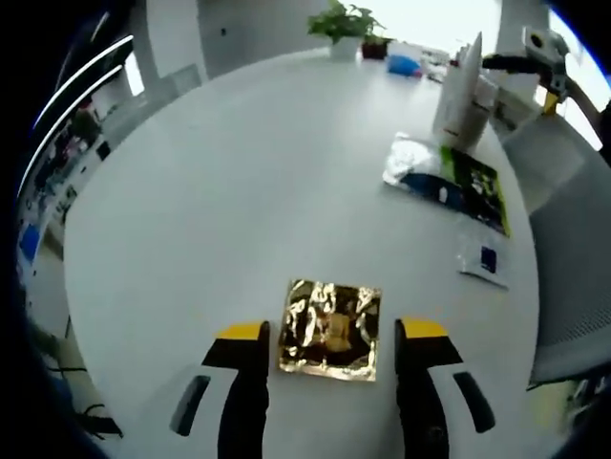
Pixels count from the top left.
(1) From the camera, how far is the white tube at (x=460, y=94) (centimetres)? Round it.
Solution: 15 cm.
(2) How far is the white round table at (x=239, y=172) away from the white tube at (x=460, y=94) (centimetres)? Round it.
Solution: 28 cm.
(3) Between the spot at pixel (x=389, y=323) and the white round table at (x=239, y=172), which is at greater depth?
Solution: The white round table at (x=239, y=172).
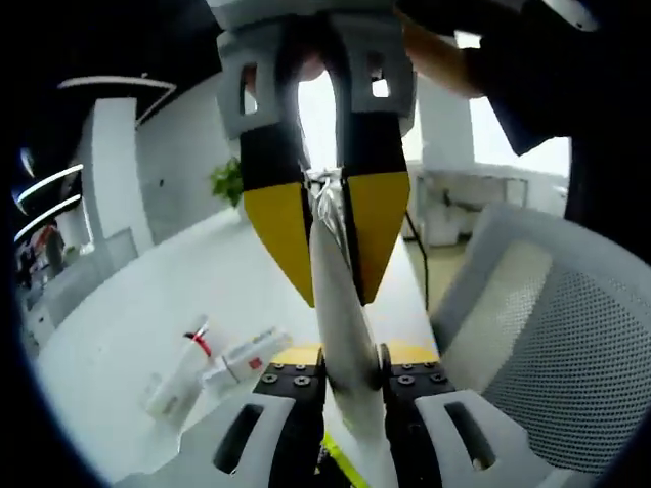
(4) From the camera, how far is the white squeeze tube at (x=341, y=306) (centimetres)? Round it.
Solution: 7 cm.
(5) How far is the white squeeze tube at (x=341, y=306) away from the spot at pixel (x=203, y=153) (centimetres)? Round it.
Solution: 280 cm.
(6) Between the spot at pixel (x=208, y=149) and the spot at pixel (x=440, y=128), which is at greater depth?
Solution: The spot at pixel (x=208, y=149).
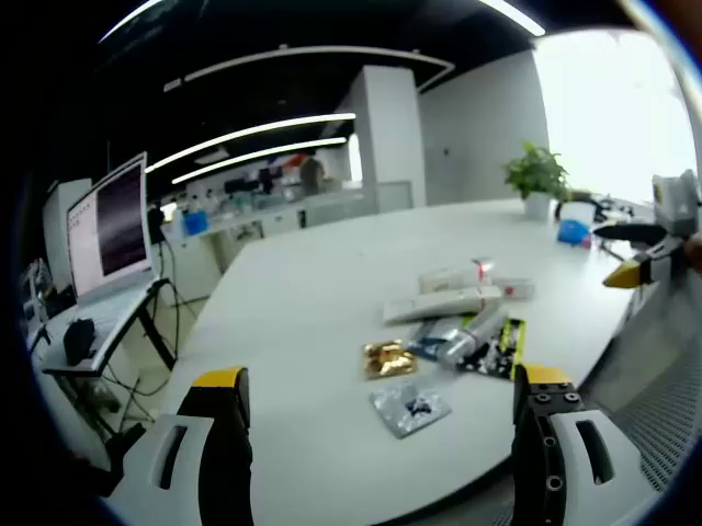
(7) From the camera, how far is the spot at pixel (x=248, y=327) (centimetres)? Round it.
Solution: 37 cm.
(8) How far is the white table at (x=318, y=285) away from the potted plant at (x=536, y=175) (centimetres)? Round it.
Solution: 99 cm.
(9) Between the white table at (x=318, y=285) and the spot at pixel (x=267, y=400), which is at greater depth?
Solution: The white table at (x=318, y=285).
